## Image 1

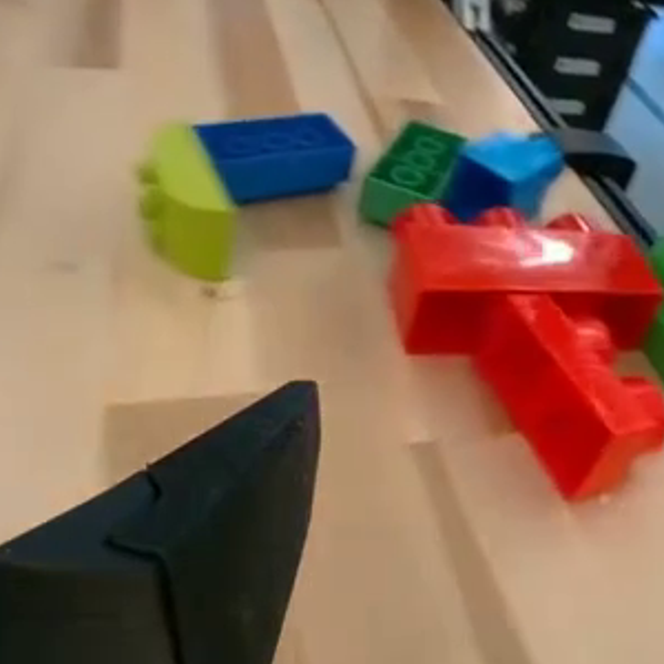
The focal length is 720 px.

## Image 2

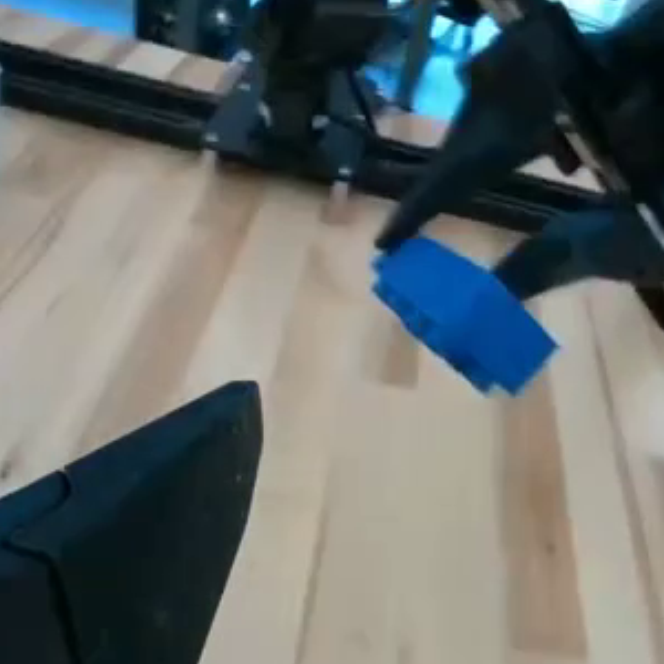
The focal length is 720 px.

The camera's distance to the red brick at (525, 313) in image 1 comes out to 24 centimetres.
